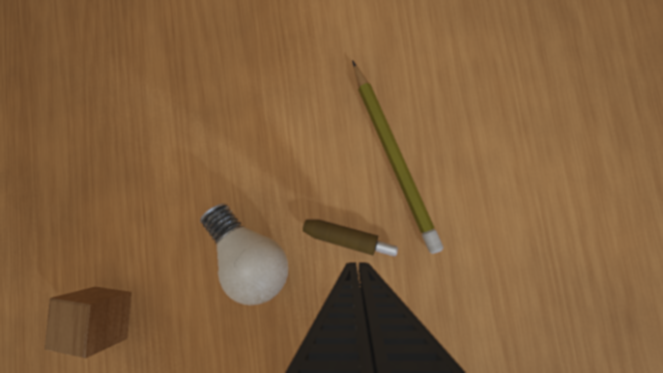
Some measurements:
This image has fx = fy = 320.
i need the depth for the bulb at (244,258)
Answer: 15.1 centimetres
i need the depth for the spot at (523,235)
Answer: 15.4 centimetres
i need the depth for the plug at (347,237)
Answer: 16.2 centimetres
i need the depth for the spot at (500,222)
Answer: 15.6 centimetres
i need the depth for the pencil at (398,164)
Answer: 16.2 centimetres
